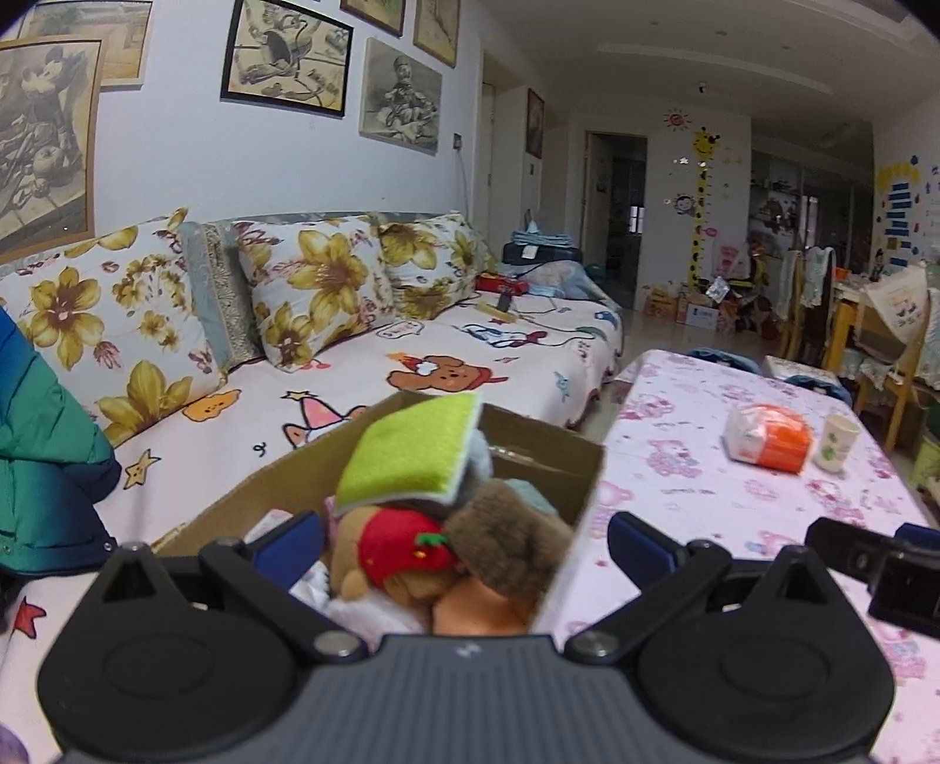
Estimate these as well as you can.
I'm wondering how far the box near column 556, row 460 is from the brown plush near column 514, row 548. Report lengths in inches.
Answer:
Approximately 6.6 inches
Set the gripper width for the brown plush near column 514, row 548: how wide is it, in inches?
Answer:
Approximately 1.8 inches
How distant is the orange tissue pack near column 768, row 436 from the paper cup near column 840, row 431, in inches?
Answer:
Approximately 5.4 inches
